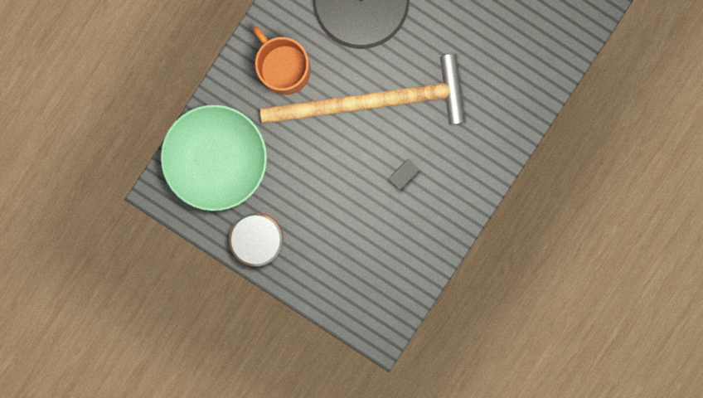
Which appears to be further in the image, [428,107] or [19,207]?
[19,207]

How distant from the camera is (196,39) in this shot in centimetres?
263.9

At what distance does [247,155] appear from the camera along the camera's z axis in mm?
1762

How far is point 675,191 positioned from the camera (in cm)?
264.7

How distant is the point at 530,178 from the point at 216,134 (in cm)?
109.8

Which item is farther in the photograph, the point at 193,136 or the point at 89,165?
the point at 89,165

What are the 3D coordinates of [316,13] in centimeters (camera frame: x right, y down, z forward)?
(-5.6, -29.7, 175.0)

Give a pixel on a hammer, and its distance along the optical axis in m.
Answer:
(381, 99), 1.742 m

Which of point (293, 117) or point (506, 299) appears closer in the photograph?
point (293, 117)

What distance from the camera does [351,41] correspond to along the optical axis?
5.735 ft

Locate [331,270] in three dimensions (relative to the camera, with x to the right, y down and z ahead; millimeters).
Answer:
(-33, 116, 1773)

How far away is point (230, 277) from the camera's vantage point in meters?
2.649

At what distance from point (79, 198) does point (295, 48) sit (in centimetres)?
108.2

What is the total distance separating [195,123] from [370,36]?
314 millimetres

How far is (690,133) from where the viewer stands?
264.4cm

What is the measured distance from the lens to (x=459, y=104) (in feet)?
5.720

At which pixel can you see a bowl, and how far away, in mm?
(213, 157), 1765 mm

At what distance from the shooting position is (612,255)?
2.649 meters

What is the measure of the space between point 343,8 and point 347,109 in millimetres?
162
